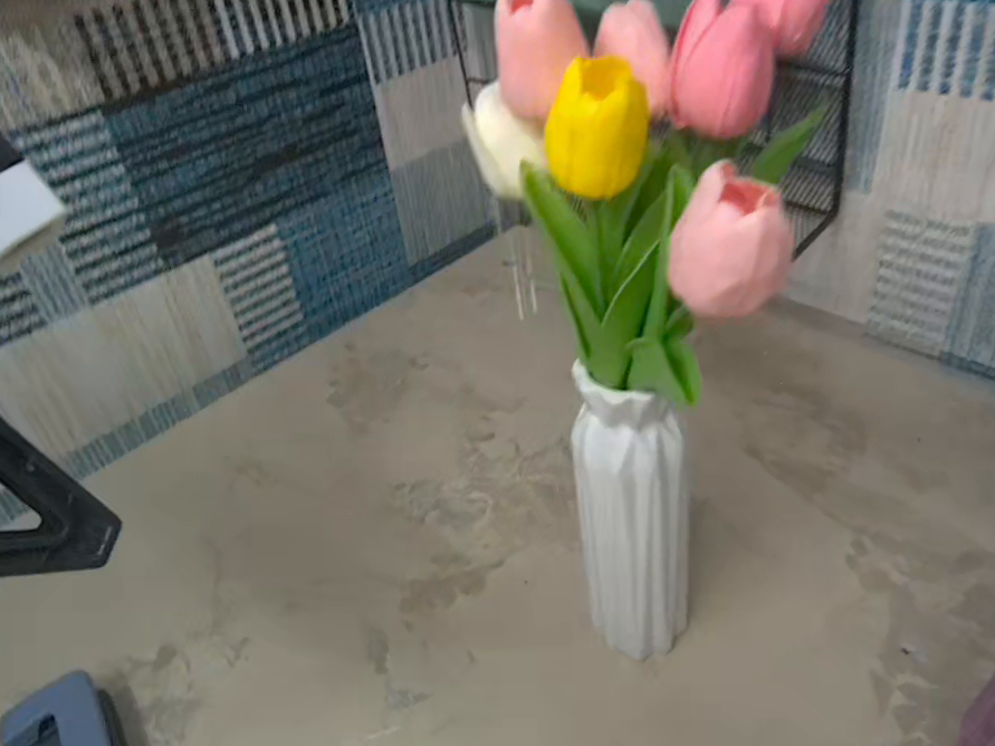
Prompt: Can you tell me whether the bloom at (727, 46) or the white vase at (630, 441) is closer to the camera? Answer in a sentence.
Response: In the depth comparison of the bloom at (727, 46) and the white vase at (630, 441), the closer one is the bloom.

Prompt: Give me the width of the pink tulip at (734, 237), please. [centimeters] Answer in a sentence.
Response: The breadth of the pink tulip at (734, 237) is about 3.4 cm.

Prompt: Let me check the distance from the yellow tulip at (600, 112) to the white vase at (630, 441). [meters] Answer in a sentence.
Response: As the crow flies, the yellow tulip at (600, 112) to the white vase at (630, 441) is 0.166 m.

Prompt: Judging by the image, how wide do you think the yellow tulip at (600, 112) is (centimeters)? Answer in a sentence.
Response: A gripper closing on the yellow tulip at (600, 112) needs an opening of about 3.3 cm.

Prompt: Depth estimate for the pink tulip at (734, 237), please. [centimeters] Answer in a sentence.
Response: The pink tulip at (734, 237) has a depth from the camera of 21.2 cm.

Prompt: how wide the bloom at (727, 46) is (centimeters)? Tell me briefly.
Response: The bloom at (727, 46) measures 3.5 cm across.

